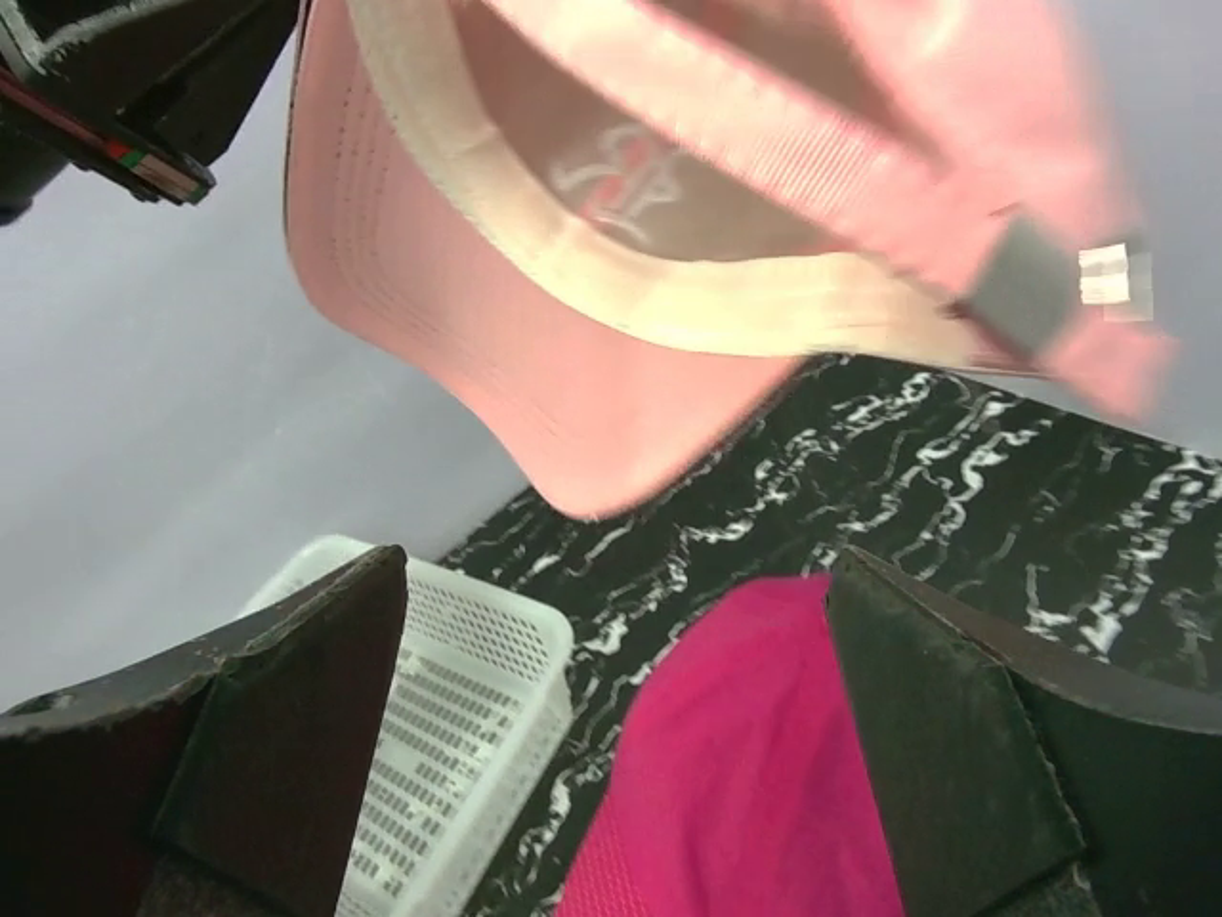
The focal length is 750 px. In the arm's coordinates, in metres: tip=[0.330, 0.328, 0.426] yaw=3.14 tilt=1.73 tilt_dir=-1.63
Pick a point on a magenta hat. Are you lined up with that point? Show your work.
Magenta hat: pixel (764, 765)
Going straight down, the gripper lands at: (799, 899)
Offset right in the image: about -0.001 m
Offset up in the image: about 0.038 m
Image right, in the arm's axes = (cos(yaw), sin(yaw)) = (cos(3.14), sin(3.14)) = (-1.000, 0.002)
Image up, in the arm's axes = (-sin(yaw), cos(yaw)) = (-0.002, -1.000)
Move = offset right * image right + offset up * image up = -0.001 * (-1.000, 0.002) + 0.038 * (-0.002, -1.000) = (0.001, -0.038) m
New position = tip + move = (0.330, 0.328) + (0.001, -0.038) = (0.331, 0.290) m
Length of the move = sqrt(0.001^2 + (-0.038)^2) = 0.038 m
Lined up (within 0.02 m)? 0.038 >= 0.02, so no
